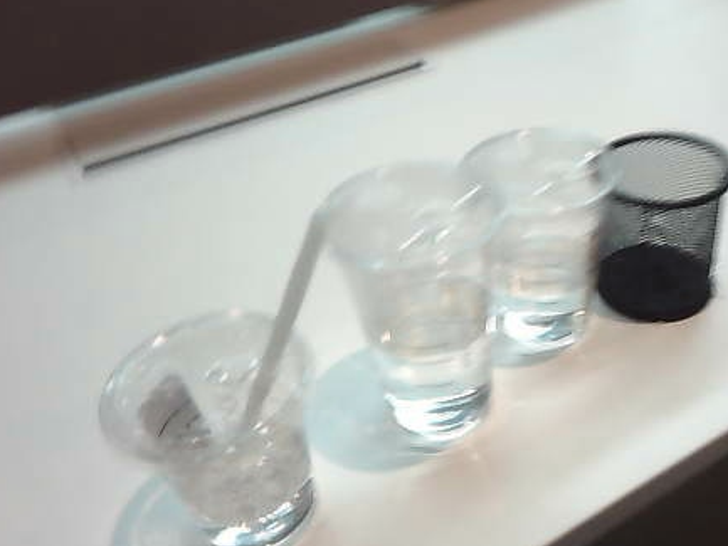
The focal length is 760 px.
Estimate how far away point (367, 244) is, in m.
0.37
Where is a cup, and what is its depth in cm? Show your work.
Location: (170, 410)
Endpoints: (153, 336), (314, 503)
Span in pixels = sqrt((314 - 153)^2 + (503 - 336)^2) = 232 px
Actual span ≈ 12.1 cm
Distance from the camera = focal length * actual span / span in pixels = 760 * 12.1 / 232 = 39.6 cm
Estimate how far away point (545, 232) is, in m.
0.44
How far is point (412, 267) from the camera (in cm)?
36.0
